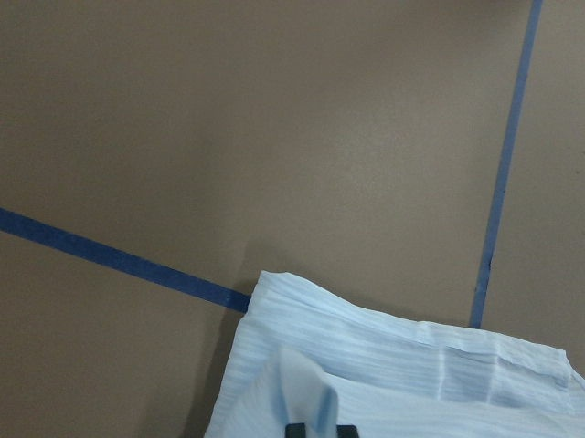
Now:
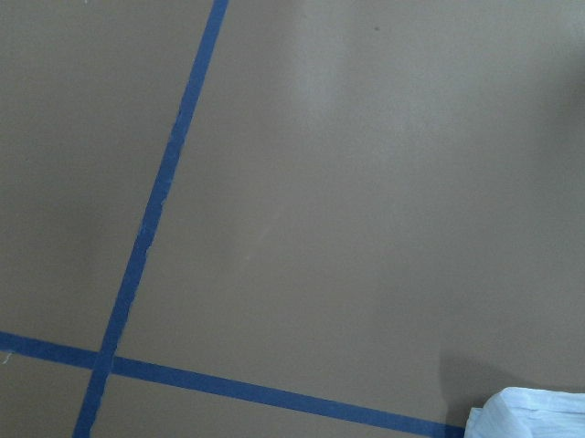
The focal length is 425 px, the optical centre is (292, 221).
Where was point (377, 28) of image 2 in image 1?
out of view
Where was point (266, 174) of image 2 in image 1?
out of view
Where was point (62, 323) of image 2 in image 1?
out of view
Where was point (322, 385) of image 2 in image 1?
[45, 205]
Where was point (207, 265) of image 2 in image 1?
out of view
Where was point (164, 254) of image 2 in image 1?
out of view
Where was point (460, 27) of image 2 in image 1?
out of view
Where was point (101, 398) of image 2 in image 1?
out of view
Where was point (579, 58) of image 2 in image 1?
out of view
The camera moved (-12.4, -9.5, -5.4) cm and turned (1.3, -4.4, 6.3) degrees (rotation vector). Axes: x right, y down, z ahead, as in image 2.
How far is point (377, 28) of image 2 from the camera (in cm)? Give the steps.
Match in image 1: out of view, so can't triangulate
Depth by eye: about 33.8 cm
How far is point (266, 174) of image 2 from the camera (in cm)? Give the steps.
Match in image 1: out of view, so can't triangulate
Depth by eye: about 29.0 cm
